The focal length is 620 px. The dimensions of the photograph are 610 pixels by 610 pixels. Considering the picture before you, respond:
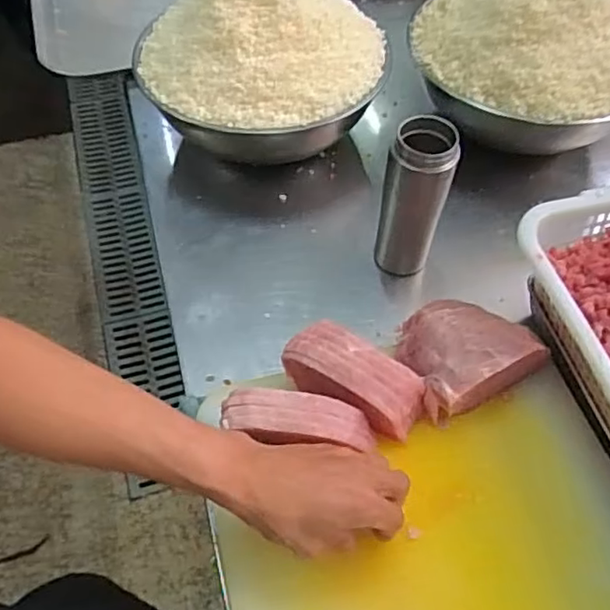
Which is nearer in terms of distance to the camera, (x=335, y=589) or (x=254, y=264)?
(x=335, y=589)

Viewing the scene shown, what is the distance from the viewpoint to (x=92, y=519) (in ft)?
4.66

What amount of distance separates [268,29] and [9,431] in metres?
0.50

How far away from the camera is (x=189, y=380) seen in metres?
0.64

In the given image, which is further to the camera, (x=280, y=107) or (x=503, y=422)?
(x=280, y=107)

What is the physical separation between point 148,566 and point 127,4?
1132mm

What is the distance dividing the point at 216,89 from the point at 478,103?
0.979 ft

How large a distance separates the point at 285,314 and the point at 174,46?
0.34 m

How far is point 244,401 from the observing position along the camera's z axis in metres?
0.52

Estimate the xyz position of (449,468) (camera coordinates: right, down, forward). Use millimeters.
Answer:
(127, 143, 546)

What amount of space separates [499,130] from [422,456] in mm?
402

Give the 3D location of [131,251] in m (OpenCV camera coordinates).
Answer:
(-0.526, -0.161, 1.883)

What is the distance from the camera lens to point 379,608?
0.50 metres

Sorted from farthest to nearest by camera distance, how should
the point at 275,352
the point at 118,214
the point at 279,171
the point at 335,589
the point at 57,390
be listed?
the point at 118,214 → the point at 279,171 → the point at 275,352 → the point at 335,589 → the point at 57,390

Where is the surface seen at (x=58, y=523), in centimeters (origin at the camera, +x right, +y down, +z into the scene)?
(-55.4, 49.1, 140.1)

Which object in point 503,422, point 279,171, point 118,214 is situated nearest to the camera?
point 503,422

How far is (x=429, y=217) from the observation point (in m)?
0.64

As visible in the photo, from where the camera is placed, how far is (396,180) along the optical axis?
0.61 meters

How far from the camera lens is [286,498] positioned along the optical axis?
1.393 feet

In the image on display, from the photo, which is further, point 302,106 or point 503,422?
point 302,106

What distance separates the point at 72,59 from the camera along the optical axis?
94.1 centimetres

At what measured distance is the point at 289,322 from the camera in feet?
2.20

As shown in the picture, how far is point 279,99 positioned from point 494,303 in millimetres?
329
